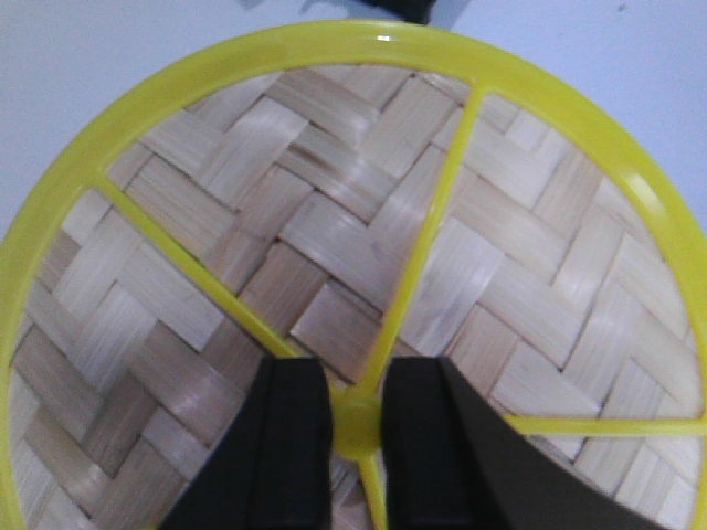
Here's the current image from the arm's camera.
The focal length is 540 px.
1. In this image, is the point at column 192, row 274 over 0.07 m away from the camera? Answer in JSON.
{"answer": true}
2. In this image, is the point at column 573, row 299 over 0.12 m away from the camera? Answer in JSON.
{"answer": true}
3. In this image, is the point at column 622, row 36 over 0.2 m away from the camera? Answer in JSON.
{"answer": true}
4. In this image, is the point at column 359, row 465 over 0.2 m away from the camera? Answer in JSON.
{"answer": false}
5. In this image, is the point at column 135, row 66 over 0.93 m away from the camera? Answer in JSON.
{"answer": false}
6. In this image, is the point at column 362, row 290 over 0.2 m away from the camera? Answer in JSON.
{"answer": false}
